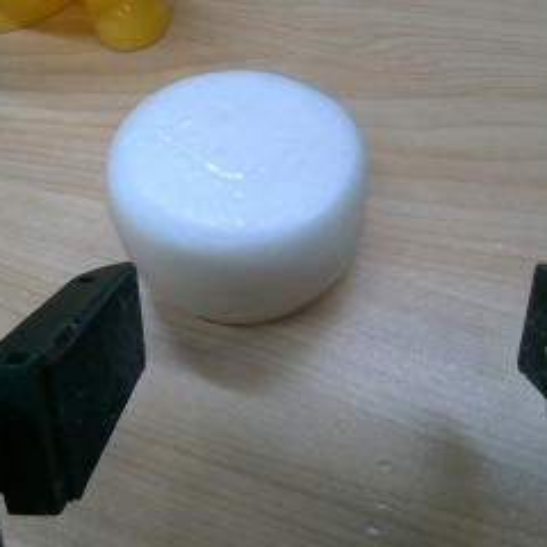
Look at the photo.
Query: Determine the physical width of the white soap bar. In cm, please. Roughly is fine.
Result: About 6 cm, judging by the image.
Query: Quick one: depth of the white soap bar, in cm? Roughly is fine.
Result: About 11 cm.
